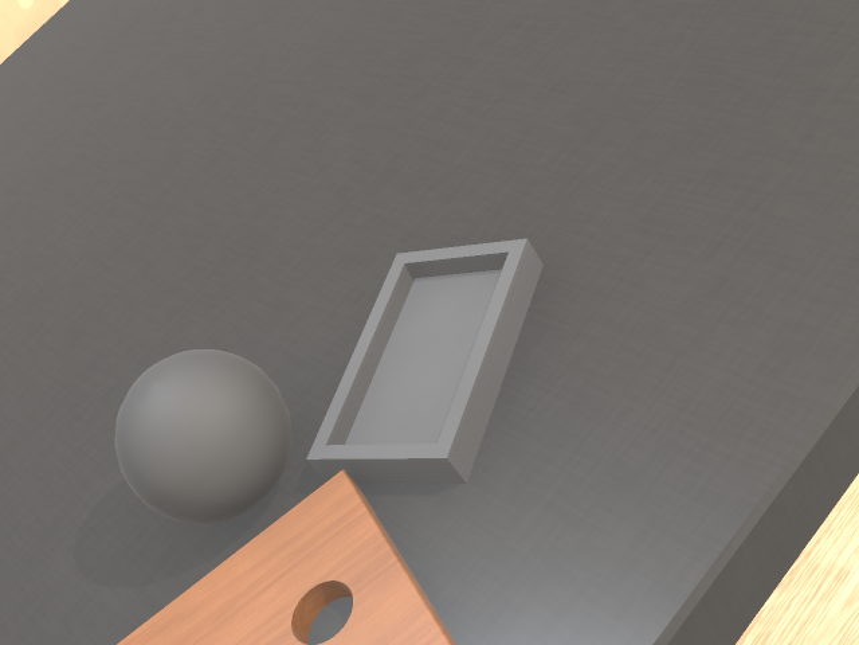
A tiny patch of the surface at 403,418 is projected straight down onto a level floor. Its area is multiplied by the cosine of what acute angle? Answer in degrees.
0
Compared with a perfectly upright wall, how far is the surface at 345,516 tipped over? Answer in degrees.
90
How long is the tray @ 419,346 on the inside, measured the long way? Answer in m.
0.08
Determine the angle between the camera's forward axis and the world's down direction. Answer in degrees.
52
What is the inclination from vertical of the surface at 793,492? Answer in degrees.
0
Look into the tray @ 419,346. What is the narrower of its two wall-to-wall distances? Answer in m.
0.04
